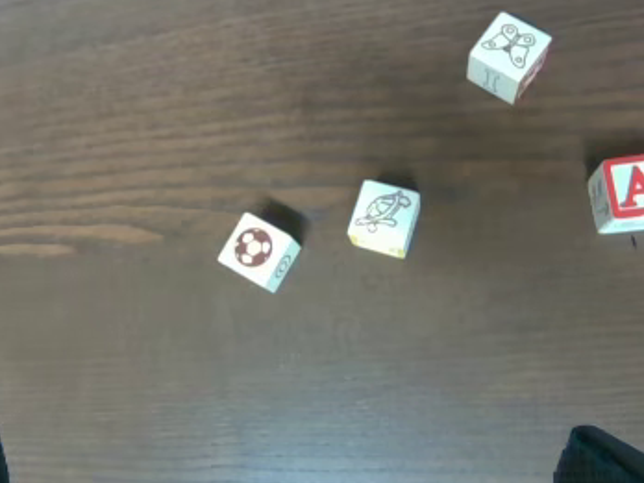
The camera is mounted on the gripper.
| Euclidean distance to the white block near (260, 252) from fingertips | 223 millimeters |
